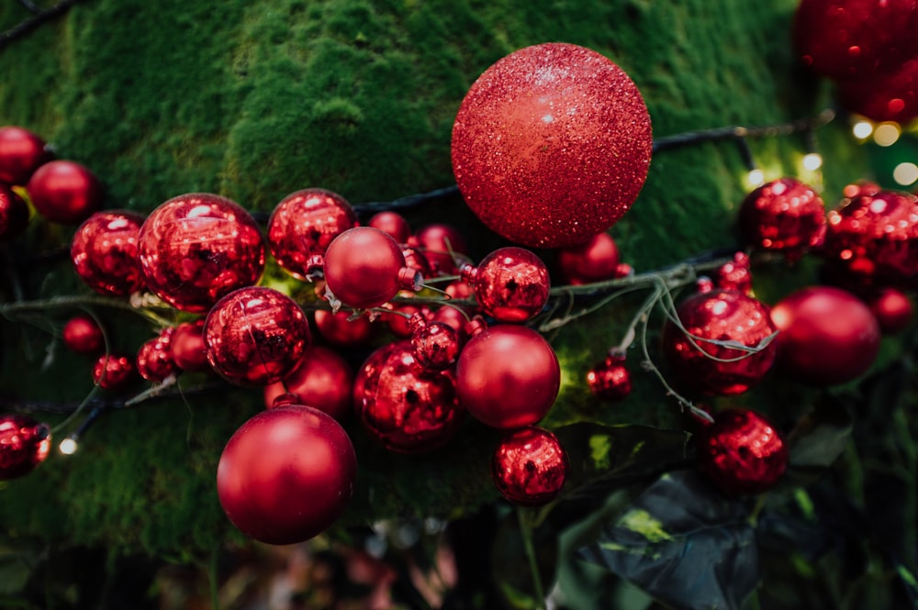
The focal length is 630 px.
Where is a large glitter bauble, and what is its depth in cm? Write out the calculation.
Location: (551, 145)
Opposite edges: (501, 235), (600, 55)
Span in the image = sqrt((600 - 501)^2 + (235 - 55)^2) = 205 px
Actual span ≈ 8.0 cm
Distance = focal length * actual span / span in the image = 630 * 8.0 / 205 = 24.6 cm
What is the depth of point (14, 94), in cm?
32.1
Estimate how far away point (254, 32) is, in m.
0.28
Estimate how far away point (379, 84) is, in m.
0.28
